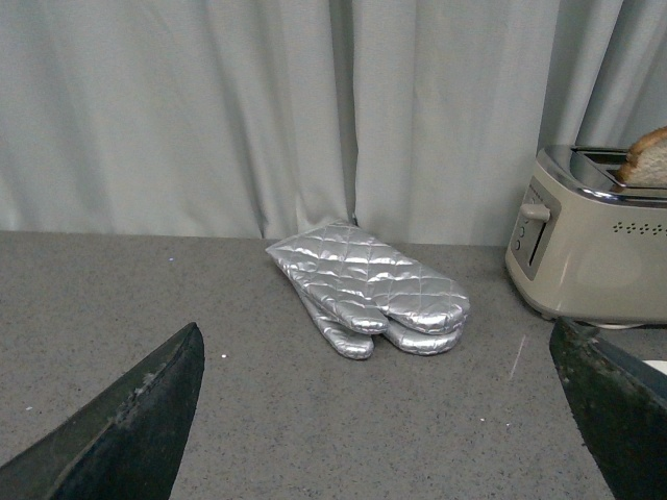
In real life, the mitts are about 11.1 inches long.
In the real scene, the toaster at column 588, row 245 and the mitts at column 369, row 286 are separated by 10.0 inches, point to point.
